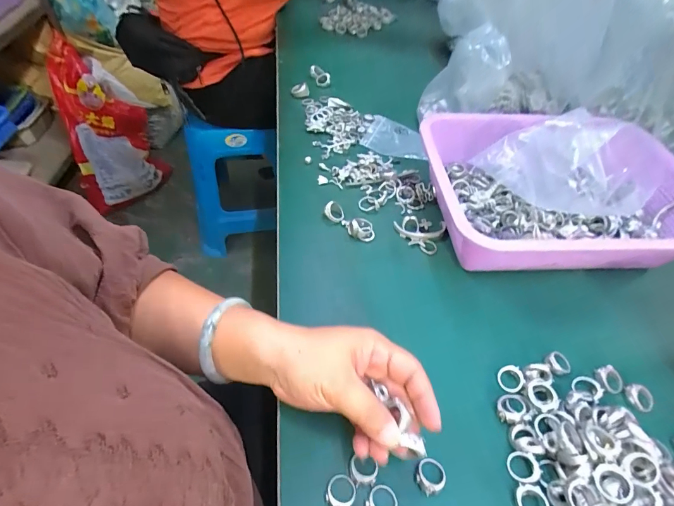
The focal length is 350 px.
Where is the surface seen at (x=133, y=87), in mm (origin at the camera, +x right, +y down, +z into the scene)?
(-776, -629, 1343)

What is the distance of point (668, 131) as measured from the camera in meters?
0.516

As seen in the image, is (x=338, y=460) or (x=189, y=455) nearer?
(x=189, y=455)

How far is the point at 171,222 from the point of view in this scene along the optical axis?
140.2cm

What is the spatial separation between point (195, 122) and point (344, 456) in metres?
0.869

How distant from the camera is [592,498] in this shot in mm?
246

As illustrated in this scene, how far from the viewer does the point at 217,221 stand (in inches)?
44.46

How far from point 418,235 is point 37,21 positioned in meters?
1.418

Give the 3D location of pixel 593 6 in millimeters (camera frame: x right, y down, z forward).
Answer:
(300, -289, 413)

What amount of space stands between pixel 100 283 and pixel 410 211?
338 mm

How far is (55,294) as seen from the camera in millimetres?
176

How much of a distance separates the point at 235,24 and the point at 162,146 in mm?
1018

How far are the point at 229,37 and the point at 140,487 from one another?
0.856 meters

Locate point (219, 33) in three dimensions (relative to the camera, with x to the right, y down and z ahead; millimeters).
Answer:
(-255, -476, 765)

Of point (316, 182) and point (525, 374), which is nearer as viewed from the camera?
point (525, 374)

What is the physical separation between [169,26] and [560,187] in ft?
2.613

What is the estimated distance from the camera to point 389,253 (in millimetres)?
413

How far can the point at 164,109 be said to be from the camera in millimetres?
1485

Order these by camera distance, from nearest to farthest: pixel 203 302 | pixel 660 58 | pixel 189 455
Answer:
1. pixel 189 455
2. pixel 203 302
3. pixel 660 58

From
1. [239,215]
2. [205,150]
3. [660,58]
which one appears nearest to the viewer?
[660,58]

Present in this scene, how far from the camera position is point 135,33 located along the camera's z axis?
669 millimetres

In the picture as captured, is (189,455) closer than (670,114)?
Yes

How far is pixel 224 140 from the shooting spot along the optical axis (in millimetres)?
965
